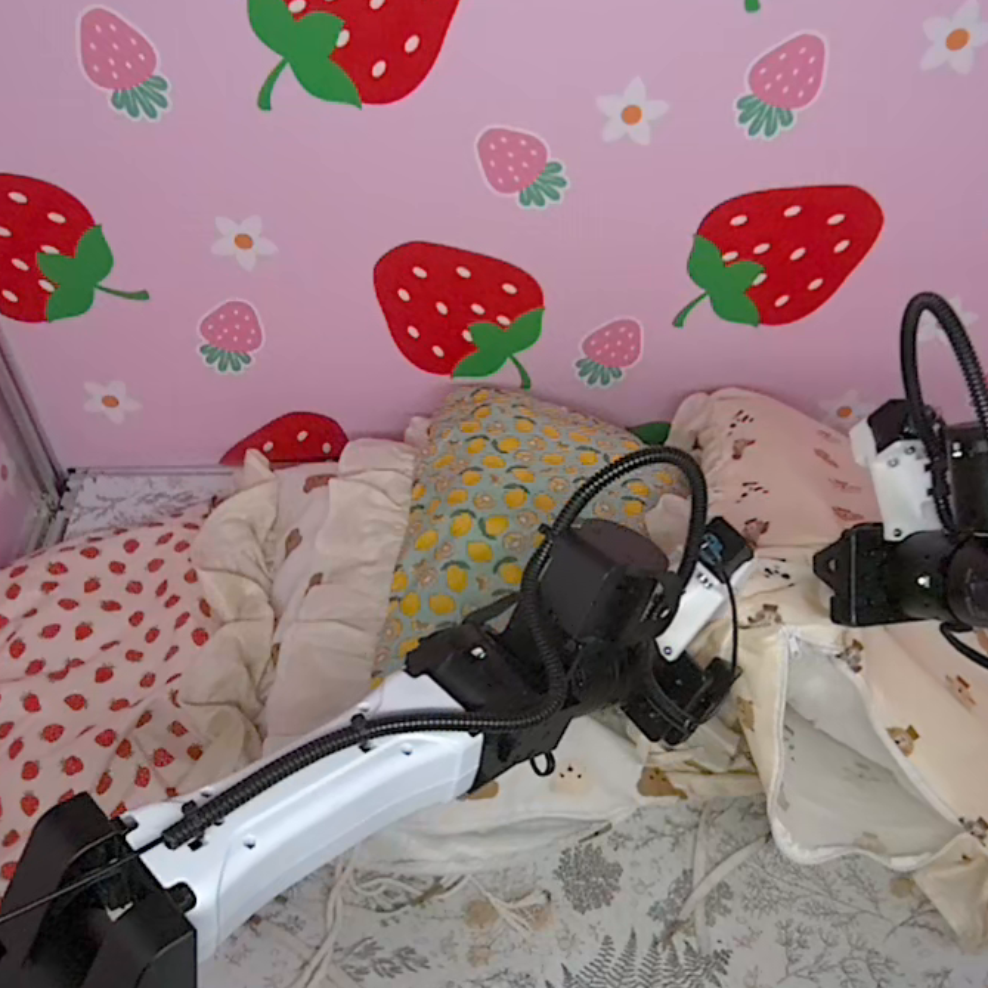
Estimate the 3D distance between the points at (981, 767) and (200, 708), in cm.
63.4
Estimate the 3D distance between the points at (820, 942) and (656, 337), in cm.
62.8
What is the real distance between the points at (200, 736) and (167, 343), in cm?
45.5
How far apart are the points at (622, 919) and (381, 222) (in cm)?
68.5
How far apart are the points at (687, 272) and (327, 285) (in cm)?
36.8
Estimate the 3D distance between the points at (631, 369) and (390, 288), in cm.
28.1
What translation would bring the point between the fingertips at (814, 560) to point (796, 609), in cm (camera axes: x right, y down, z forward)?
-2.1, 3.6, -2.9
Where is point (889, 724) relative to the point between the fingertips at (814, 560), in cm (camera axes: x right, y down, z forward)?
5.1, 12.1, -1.5
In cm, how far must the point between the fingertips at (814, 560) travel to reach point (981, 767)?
20.3
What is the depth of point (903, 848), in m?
0.833
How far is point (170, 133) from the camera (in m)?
0.956
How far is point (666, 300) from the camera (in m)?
1.122
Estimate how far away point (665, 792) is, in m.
0.949
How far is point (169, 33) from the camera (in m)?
0.907
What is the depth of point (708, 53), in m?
0.921
